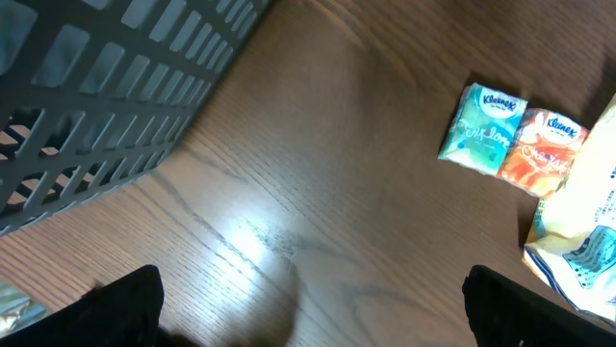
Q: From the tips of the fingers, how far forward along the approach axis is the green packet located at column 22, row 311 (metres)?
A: 0.184 m
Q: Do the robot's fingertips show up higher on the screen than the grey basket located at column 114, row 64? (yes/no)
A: No
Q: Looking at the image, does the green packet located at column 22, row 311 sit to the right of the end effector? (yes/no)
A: No
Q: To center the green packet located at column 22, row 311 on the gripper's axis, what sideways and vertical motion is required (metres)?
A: Left: 0.337 m, down: 0.232 m
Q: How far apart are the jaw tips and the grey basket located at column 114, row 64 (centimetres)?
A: 14.4 cm
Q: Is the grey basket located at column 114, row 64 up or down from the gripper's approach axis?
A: Up
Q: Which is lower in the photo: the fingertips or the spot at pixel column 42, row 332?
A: The spot at pixel column 42, row 332
